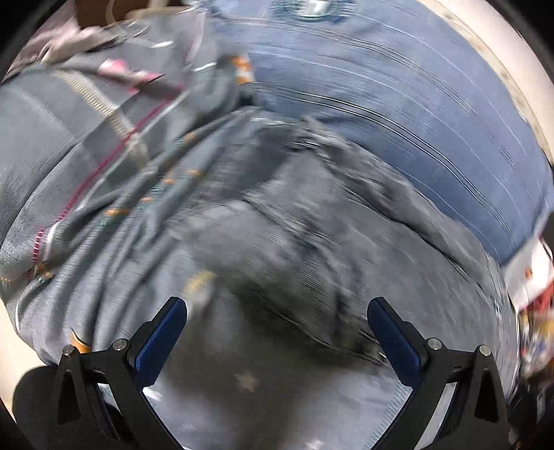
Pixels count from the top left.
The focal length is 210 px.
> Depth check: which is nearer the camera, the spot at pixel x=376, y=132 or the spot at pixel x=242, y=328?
The spot at pixel x=242, y=328
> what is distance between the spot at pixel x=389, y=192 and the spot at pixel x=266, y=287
7.2 inches
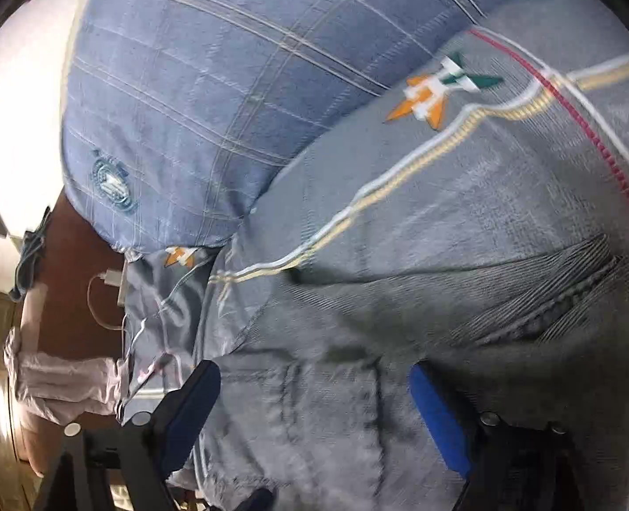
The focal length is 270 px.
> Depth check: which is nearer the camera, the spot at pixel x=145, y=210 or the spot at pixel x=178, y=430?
The spot at pixel x=178, y=430
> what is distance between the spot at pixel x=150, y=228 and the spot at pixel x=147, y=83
12.7 inches
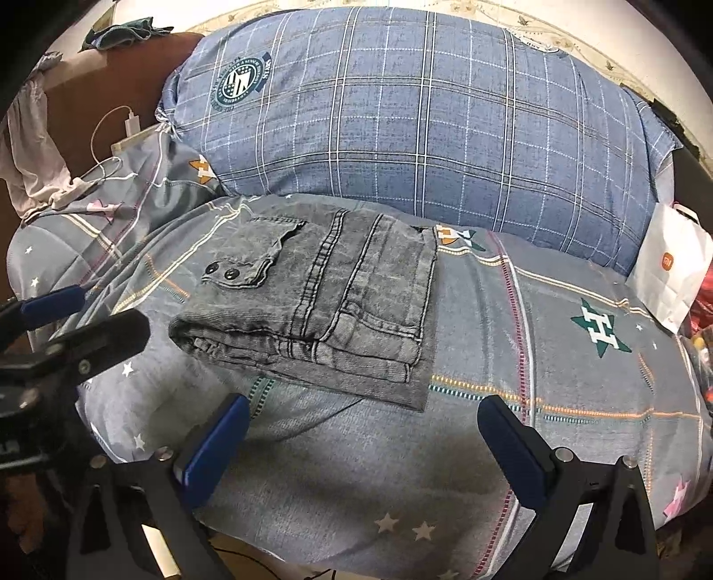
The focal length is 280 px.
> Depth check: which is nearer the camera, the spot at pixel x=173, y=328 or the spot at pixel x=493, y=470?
The spot at pixel x=493, y=470
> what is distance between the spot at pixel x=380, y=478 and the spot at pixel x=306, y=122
20.7 inches
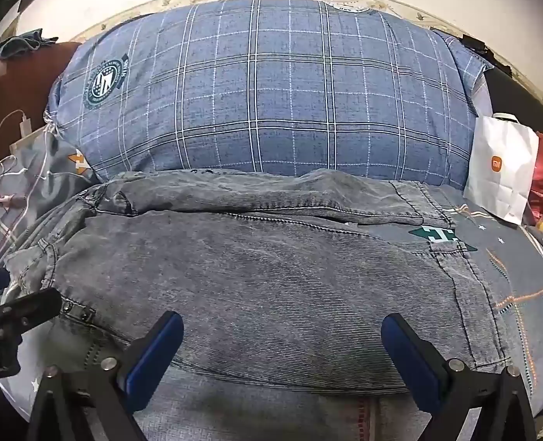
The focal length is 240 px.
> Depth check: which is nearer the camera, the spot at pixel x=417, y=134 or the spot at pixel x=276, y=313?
The spot at pixel x=276, y=313
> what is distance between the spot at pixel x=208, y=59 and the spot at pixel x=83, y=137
15.1 inches
